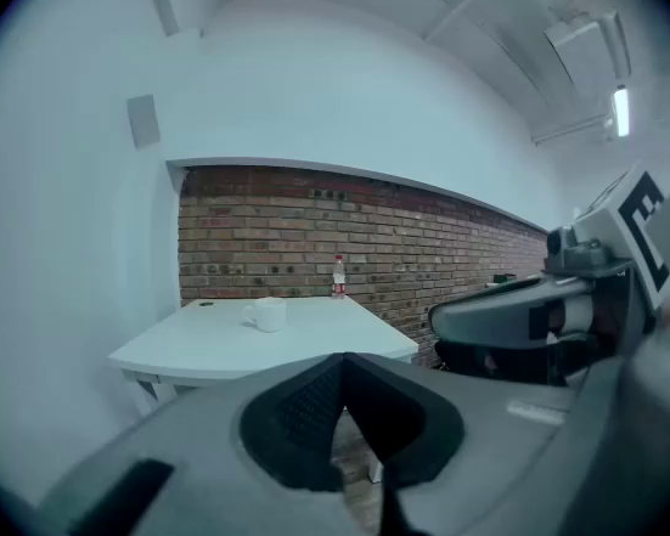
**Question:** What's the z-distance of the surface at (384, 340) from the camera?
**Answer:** 19.1 inches.

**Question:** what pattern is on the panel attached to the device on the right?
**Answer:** black and white blocky marker pattern

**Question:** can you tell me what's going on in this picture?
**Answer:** a wide-angle view past a gripper's jaws shows a white table with a white mug and a plastic bottle on it, in front of a brick wall panel in a white room.

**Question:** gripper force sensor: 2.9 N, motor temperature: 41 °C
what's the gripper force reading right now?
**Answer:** 2.9 N

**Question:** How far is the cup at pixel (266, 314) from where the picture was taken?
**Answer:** 20.2 inches.

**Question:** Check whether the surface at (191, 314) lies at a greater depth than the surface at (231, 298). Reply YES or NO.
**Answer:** NO.

